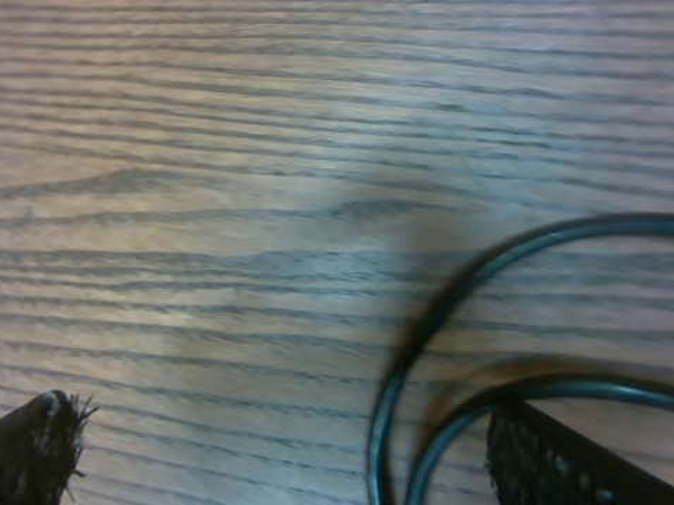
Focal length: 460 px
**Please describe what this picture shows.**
A curved black cable lies on a brown surface with dark grain lines, and dark gripper tips are visible at the lower corners.

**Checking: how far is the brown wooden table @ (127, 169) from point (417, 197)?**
3.4in

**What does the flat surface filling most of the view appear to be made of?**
It appears to be made of wood or a wood-grain laminate.

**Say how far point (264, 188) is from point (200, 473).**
3.4in

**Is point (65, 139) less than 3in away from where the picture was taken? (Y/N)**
N

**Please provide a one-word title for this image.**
Cable

